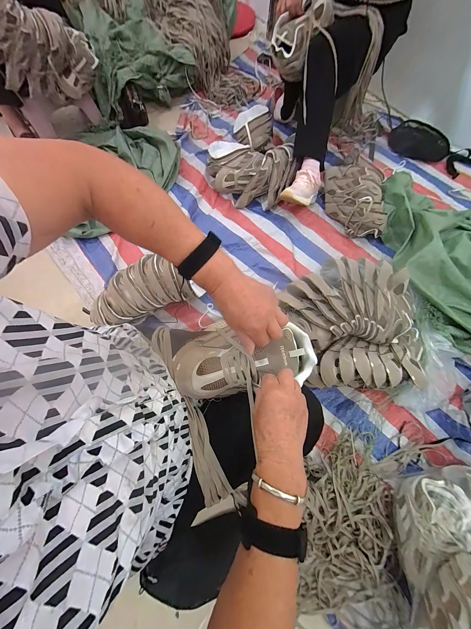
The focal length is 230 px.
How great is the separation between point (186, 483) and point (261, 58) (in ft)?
6.861

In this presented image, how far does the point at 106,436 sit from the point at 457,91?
1903 millimetres

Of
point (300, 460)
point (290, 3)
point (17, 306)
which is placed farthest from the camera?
point (290, 3)

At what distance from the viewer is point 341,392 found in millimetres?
780

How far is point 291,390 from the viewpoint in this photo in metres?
0.309

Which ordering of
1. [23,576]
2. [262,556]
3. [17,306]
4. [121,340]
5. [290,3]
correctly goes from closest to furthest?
[23,576] < [17,306] < [262,556] < [121,340] < [290,3]

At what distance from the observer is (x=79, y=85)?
36.62 inches

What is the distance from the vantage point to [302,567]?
2.101 ft

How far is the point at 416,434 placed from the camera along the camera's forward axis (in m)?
0.737

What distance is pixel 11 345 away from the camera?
179mm

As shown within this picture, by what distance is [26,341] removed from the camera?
0.190m

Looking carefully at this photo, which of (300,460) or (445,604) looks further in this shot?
(445,604)

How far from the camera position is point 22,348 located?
18.5cm

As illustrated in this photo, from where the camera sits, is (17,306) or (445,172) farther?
(445,172)

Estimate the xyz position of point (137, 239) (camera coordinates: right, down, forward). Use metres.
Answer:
(-0.120, -0.092, 0.281)

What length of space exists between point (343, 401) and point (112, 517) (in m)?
0.746

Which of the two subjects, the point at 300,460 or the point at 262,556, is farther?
the point at 300,460

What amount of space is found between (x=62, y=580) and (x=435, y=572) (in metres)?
0.789

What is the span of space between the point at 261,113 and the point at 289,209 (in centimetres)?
46.1

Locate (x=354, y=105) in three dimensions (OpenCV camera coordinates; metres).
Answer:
(0.561, -0.983, 1.082)

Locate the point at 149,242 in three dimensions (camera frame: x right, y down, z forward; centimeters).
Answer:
(-10.5, -8.8, 28.2)

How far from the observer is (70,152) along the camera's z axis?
0.762ft

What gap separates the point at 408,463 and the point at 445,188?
47.89 inches
